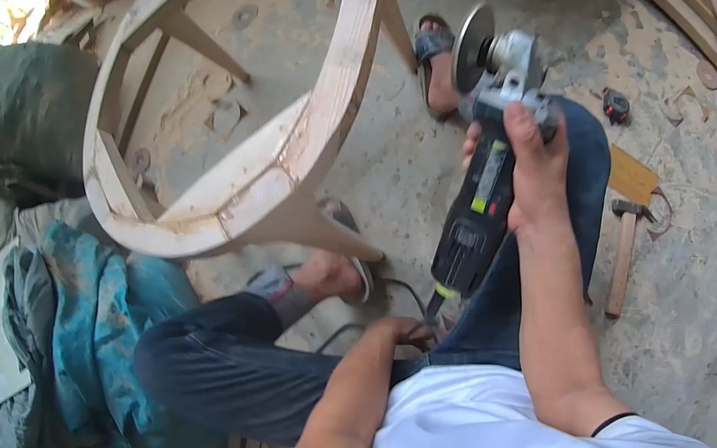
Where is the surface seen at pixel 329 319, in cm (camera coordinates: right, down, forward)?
(-7.1, 22.0, 81.4)

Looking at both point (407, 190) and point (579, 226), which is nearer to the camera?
point (579, 226)

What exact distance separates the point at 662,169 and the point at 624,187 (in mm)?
130

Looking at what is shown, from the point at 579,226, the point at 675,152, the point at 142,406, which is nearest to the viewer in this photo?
the point at 579,226

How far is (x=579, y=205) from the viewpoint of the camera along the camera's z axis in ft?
1.121

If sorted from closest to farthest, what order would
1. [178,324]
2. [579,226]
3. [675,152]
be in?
[579,226] < [178,324] < [675,152]

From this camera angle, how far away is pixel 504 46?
25.7 centimetres

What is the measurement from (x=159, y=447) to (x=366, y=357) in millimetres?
610

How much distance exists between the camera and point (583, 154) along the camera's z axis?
33.7cm

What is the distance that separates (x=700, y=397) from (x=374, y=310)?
3.044ft

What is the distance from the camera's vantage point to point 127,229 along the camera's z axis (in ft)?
1.368

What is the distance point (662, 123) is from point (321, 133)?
0.871 m

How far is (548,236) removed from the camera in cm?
28.6

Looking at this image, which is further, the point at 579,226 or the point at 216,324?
the point at 216,324

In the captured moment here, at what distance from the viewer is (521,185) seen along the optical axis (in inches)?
11.11

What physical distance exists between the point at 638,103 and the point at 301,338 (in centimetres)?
102.9

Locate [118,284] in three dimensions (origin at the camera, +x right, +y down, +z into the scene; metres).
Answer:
(-0.500, 0.124, 0.614)

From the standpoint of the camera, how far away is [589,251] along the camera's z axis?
1.191 feet

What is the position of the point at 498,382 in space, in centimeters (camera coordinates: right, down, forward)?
(17.1, 20.3, 39.8)

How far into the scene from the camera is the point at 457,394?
384mm

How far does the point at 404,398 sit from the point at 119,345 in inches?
22.53

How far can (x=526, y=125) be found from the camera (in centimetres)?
25.0

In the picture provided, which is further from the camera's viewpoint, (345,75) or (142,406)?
(142,406)
